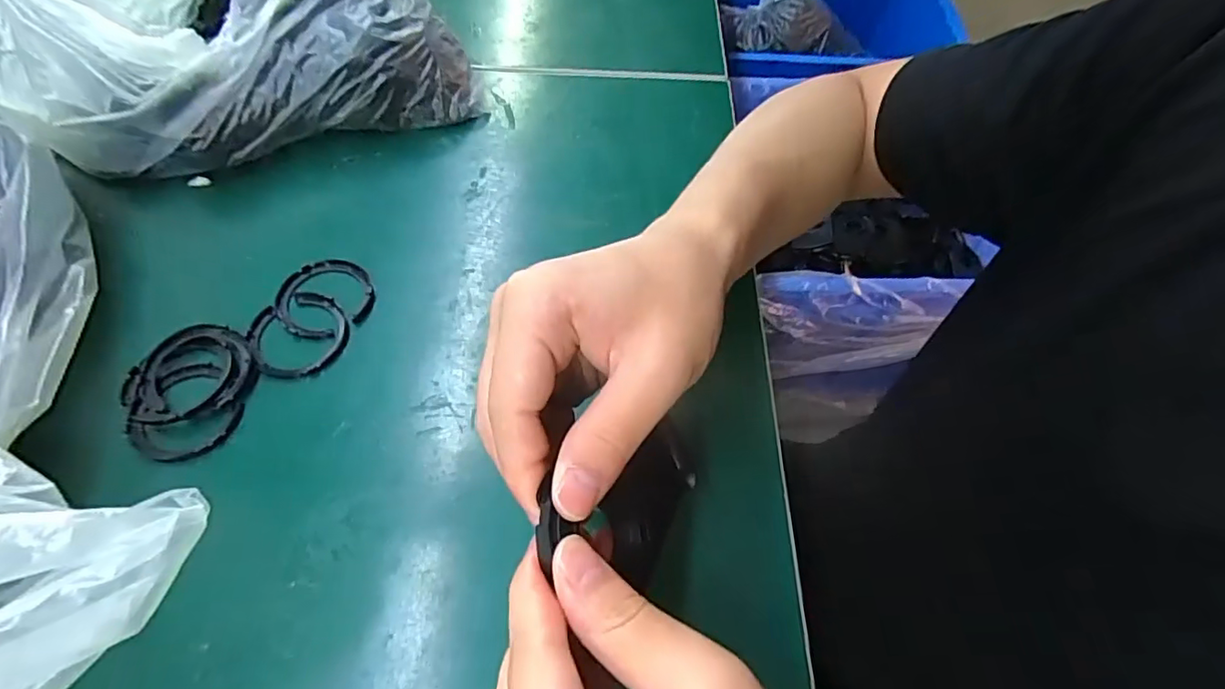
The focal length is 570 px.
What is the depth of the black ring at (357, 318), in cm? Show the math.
Endpoints: (274, 299), (376, 299)
True size ≈ 5.6 cm
Size in the image = 376 - 274 = 102 px
Distance = focal length × true size / size in the image = 570 × 5.6 / 102 = 31.3 cm
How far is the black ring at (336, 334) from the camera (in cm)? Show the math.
Endpoints: (254, 358), (349, 318)
True size ≈ 5.5 cm
Size in the image = √((349 - 254)² + (358 - 318)²) = 103 px
Distance = focal length × true size / size in the image = 570 × 5.5 / 103 = 30.4 cm
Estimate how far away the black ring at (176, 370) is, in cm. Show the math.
Endpoints: (121, 405), (252, 351)
True size ≈ 7.1 cm
Size in the image = √((252 - 121)² + (405 - 351)²) = 142 px
Distance = focal length × true size / size in the image = 570 × 7.1 / 142 = 28.5 cm
